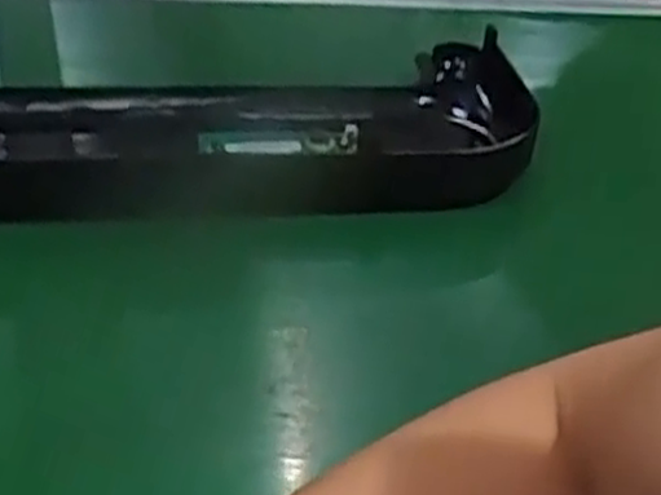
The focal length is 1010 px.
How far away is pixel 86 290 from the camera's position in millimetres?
617

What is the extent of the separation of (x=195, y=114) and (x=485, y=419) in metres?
0.391

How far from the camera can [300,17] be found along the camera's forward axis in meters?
0.927

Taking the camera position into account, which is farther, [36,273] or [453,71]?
[453,71]

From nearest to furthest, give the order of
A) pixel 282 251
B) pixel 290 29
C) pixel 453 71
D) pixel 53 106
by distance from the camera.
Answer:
pixel 282 251 < pixel 53 106 < pixel 453 71 < pixel 290 29

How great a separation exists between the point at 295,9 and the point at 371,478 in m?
0.649

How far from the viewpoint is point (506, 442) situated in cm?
34.6

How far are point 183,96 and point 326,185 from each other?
150mm

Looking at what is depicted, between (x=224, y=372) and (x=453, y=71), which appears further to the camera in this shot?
(x=453, y=71)

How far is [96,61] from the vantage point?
933 millimetres

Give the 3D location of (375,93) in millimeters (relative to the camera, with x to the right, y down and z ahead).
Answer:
(33, -110, 728)

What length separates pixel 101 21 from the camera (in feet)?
2.979

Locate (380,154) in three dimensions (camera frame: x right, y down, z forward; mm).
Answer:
(30, -55, 601)

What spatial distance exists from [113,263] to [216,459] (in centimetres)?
16.2

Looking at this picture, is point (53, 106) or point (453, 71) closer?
point (53, 106)

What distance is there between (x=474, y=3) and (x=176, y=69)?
28.1 centimetres

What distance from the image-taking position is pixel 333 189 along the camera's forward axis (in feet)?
2.008

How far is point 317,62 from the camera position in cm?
96.5

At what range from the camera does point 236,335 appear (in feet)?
2.024

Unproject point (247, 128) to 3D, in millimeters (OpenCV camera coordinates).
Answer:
(-55, -79, 685)

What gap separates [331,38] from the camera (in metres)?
0.942

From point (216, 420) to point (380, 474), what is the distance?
333 millimetres

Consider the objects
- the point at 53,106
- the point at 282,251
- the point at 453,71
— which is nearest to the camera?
the point at 282,251
